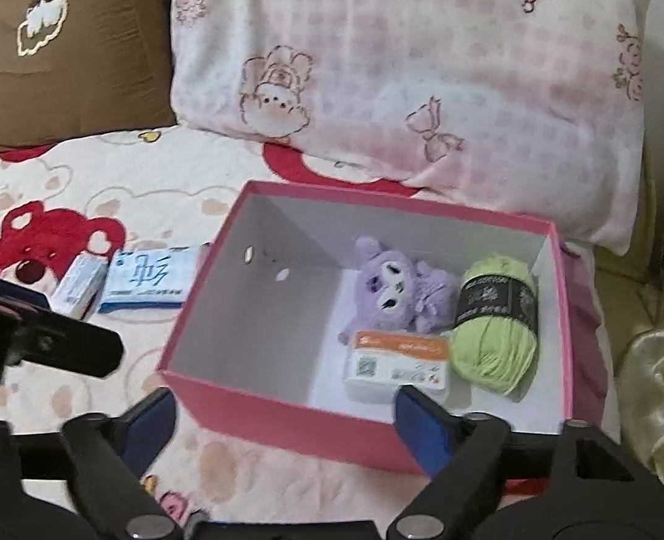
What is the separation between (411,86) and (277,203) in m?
0.22

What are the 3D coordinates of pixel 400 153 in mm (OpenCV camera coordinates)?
(83, -138, 530)

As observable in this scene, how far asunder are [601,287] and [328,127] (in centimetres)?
57.2

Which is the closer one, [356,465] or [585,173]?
[356,465]

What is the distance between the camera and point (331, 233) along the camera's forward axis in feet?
1.46

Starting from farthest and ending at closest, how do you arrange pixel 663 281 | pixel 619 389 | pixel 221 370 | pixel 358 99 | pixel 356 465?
pixel 663 281 → pixel 619 389 → pixel 358 99 → pixel 221 370 → pixel 356 465

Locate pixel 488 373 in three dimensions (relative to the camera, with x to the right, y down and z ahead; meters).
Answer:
(0.129, 0.083, 0.354)

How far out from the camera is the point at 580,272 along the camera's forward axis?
1.509 feet

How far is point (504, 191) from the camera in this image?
1.595 feet

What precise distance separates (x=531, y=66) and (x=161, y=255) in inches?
17.85

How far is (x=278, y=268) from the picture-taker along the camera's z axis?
0.48 meters

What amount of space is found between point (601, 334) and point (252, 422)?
0.38 m

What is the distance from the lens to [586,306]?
43.3 cm

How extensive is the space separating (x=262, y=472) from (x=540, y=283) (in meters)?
0.29

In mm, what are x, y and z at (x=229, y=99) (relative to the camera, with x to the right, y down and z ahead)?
(-133, -232, 576)

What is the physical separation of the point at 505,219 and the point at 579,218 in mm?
163

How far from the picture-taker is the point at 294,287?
1.531 feet

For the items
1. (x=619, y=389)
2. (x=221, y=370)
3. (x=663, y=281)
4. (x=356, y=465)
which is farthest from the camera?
(x=663, y=281)

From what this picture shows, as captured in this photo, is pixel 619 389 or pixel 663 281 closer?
pixel 619 389

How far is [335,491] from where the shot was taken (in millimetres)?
333

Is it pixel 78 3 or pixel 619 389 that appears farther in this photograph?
pixel 619 389

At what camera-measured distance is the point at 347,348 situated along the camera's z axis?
1.379ft

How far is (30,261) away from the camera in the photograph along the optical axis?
1.631 ft
